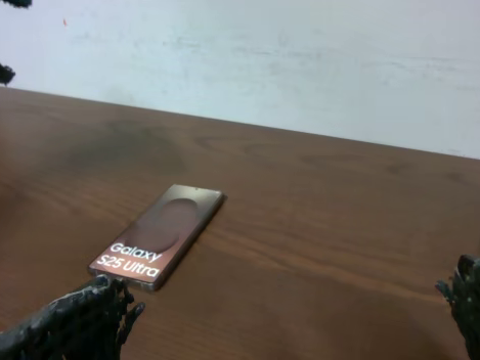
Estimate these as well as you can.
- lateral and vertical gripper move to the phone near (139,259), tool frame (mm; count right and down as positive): -133, 140
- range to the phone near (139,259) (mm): 325
